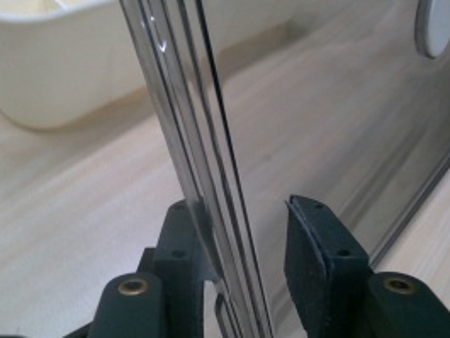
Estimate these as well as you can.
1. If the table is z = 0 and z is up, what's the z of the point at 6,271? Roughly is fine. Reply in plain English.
Its height is 0 cm.
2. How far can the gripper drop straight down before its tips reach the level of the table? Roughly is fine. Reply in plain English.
The tips are 9 cm up.
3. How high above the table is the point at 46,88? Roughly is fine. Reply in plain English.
It's 4 cm up.
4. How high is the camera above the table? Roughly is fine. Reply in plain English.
It's 18 cm up.
